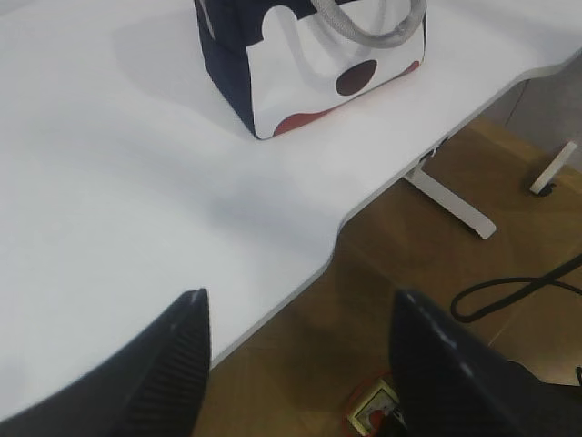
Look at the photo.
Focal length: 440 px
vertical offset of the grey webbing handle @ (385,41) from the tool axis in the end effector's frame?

Up 2.8 inches

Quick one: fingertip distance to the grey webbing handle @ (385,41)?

Approx. 11.5 inches

